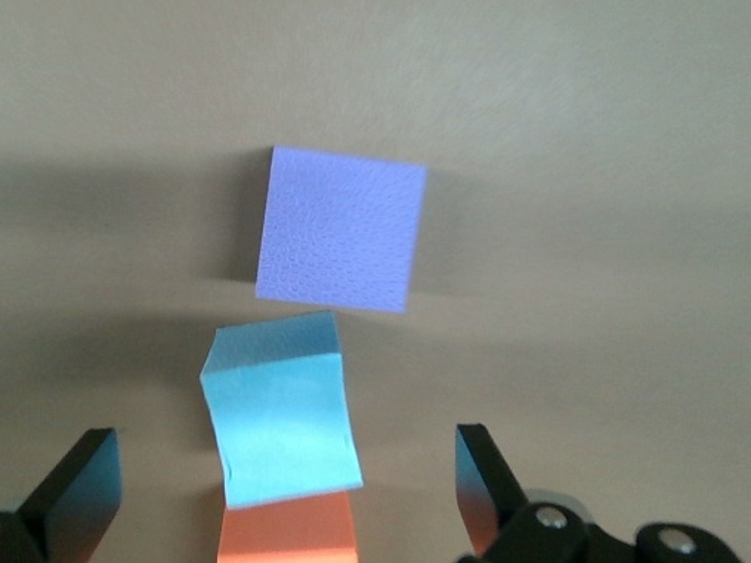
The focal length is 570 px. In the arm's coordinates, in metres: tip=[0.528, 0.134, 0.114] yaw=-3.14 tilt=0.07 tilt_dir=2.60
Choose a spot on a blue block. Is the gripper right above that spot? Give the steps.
Blue block: pixel (271, 376)
Spot straight below the gripper: (287, 365)
Offset right in the image ~ -0.007 m
Offset up in the image ~ -0.004 m
Image right, in the arm's axes = (cos(yaw), sin(yaw)) = (cos(-3.14), sin(-3.14)) = (-1.000, -0.002)
Image up, in the arm's axes = (-sin(yaw), cos(yaw)) = (0.002, -1.000)
Move = offset right * image right + offset up * image up = -0.007 * (-1.000, -0.002) + (-0.004) * (0.002, -1.000) = (0.007, 0.004) m
New position = tip + move = (0.528, 0.134) + (0.007, 0.004) = (0.535, 0.138) m
Length of the move = sqrt(0.007**2 + 0.004**2) = 0.008 m
Lined up (within 0.02 m)? 0.008 < 0.02, so yes
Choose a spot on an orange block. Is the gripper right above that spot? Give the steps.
Orange block: pixel (300, 538)
Spot straight below the gripper: (287, 365)
Offset right in the image ~ 0.004 m
Offset up in the image ~ -0.097 m
Image right, in the arm's axes = (cos(yaw), sin(yaw)) = (cos(-3.14), sin(-3.14)) = (-1.000, -0.002)
Image up, in the arm's axes = (-sin(yaw), cos(yaw)) = (0.002, -1.000)
Move = offset right * image right + offset up * image up = 0.004 * (-1.000, -0.002) + (-0.097) * (0.002, -1.000) = (-0.004, 0.097) m
New position = tip + move = (0.528, 0.134) + (-0.004, 0.097) = (0.524, 0.231) m
Length of the move = sqrt((-0.004)**2 + 0.097**2) = 0.097 m
Lined up (within 0.02 m)? 0.097 >= 0.02, so no
